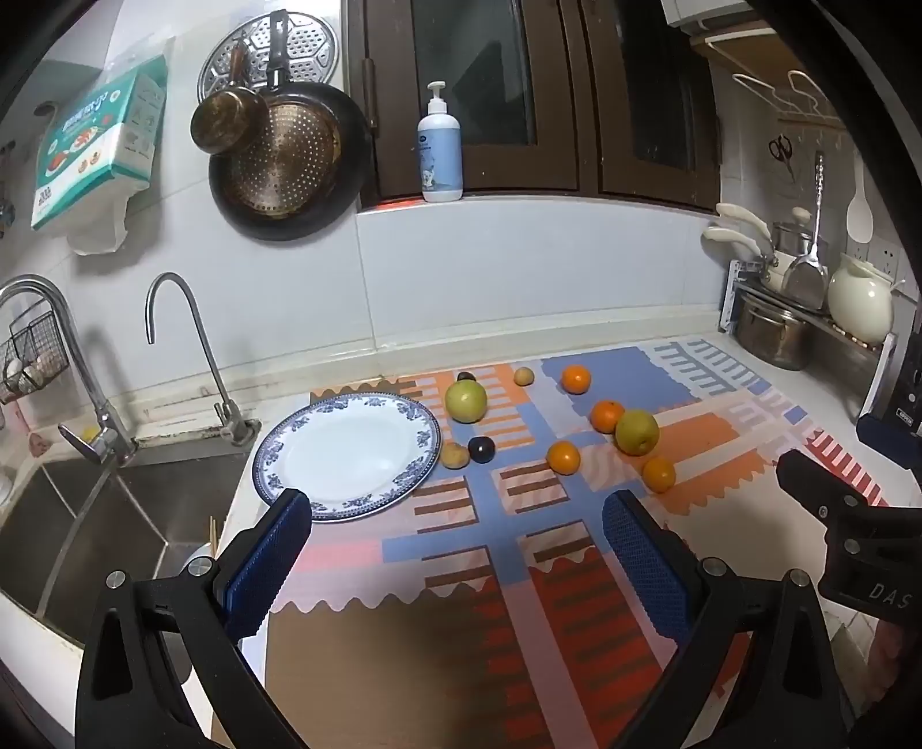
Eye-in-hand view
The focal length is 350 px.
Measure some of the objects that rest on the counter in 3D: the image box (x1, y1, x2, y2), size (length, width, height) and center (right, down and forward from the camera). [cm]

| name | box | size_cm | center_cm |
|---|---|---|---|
| orange fruit | [641, 456, 676, 494] | [3.1, 2.5, 2.6] | [18.6, 9.7, 28.8] |
| orange fruit | [546, 441, 581, 475] | [2.8, 2.0, 2.5] | [9.9, 8.4, 32.5] |

